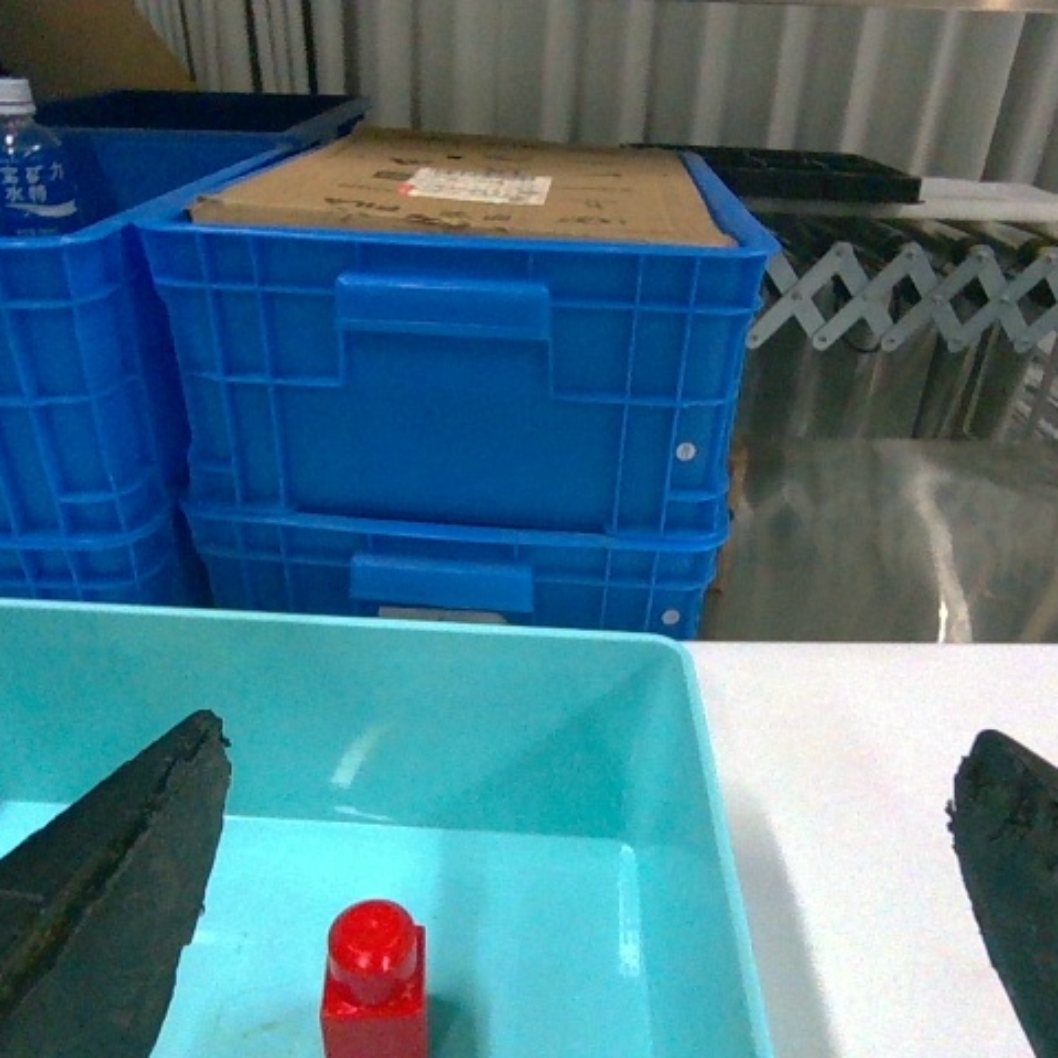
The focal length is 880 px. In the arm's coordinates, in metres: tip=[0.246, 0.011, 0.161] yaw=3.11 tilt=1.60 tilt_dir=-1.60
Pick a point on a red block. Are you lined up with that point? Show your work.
Red block: pixel (375, 979)
Spot straight below the gripper: below the image
Offset right in the image ~ -0.047 m
Offset up in the image ~ 0.083 m
Image right, in the arm's axes = (cos(yaw), sin(yaw)) = (cos(3.11), sin(3.11)) = (-1.000, 0.032)
Image up, in the arm's axes = (-sin(yaw), cos(yaw)) = (-0.032, -1.000)
Move = offset right * image right + offset up * image up = -0.047 * (-1.000, 0.032) + 0.083 * (-0.032, -1.000) = (0.044, -0.085) m
Target = tip + move = (0.246, 0.011) + (0.044, -0.085) = (0.290, -0.074) m
Distance to move = sqrt(0.044**2 + (-0.085)**2) = 0.096 m
Lined up (within 0.02 m)? 0.096 >= 0.02, so no
